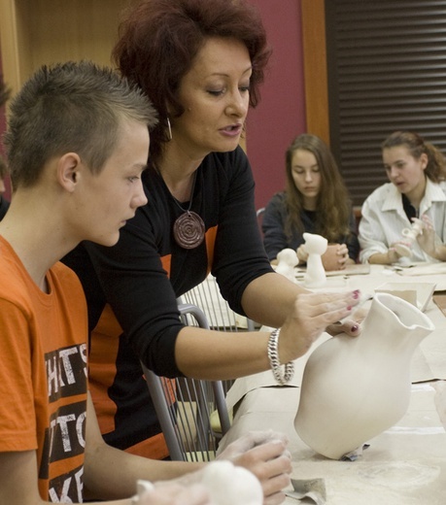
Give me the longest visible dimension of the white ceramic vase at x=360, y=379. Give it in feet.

Best guess, 0.8 feet.

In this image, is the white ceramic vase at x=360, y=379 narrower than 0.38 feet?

No.

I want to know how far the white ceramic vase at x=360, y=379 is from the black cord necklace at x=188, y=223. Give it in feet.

It's about 1.5 feet.

